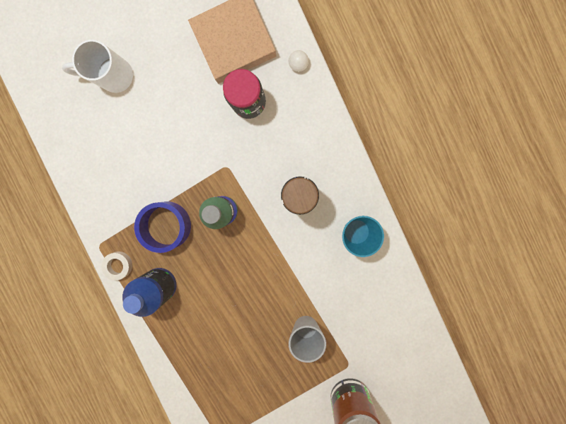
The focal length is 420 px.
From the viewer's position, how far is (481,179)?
4.950ft

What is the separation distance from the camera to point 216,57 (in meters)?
0.762

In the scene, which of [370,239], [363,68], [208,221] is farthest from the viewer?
[363,68]

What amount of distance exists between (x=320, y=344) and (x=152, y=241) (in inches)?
14.62

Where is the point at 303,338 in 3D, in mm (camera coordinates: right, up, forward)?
(39, -248, 814)

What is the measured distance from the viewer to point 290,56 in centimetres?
76.3

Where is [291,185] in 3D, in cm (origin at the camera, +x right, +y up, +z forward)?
(1.3, 4.2, 65.9)

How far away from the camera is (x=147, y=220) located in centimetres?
81.1

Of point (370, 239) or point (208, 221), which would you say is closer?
point (208, 221)

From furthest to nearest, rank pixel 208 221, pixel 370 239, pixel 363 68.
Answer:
pixel 363 68
pixel 370 239
pixel 208 221

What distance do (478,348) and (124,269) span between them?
133.0cm

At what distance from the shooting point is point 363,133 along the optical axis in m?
1.511

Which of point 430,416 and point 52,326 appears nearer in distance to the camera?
point 430,416

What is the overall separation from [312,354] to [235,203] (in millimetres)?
314

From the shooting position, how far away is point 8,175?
5.108ft

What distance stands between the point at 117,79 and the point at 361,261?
56.5 centimetres

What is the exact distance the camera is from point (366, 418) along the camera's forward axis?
0.684 metres

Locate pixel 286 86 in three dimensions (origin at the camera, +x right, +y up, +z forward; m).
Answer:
(0.006, 0.240, 0.796)

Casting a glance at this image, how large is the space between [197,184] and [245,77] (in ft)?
0.769

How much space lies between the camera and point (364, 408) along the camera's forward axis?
27.94 inches

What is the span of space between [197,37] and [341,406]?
0.711 m

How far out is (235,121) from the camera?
802 millimetres

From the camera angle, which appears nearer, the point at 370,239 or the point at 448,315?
the point at 370,239
